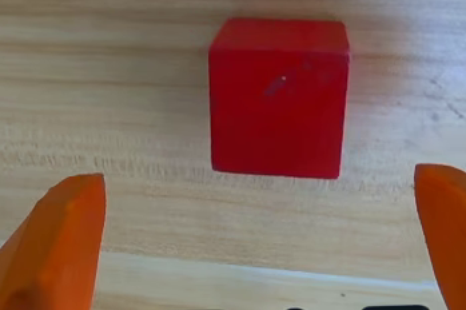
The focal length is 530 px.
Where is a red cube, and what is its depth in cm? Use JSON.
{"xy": [278, 74], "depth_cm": 14.8}
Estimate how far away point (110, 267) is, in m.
0.243
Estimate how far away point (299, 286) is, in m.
0.231
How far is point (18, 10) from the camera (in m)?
0.194
